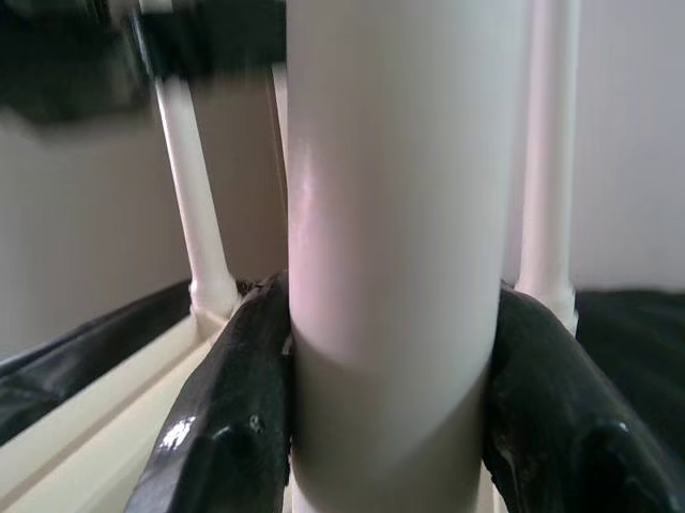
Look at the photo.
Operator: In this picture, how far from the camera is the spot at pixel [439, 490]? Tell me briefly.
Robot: About 0.069 metres from the camera.
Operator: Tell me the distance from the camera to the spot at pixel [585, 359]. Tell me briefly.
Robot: Close to 0.062 metres.
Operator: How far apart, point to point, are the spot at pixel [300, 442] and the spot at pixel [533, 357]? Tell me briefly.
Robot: 0.041 metres or so.
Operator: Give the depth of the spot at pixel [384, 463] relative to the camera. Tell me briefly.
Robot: Looks like 0.066 metres.
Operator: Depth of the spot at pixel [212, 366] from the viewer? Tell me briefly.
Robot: Estimated at 0.063 metres.
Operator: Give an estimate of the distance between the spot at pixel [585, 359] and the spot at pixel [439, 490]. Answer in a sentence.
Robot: It's about 0.031 metres.
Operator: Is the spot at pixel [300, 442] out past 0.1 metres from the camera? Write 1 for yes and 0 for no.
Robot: 0
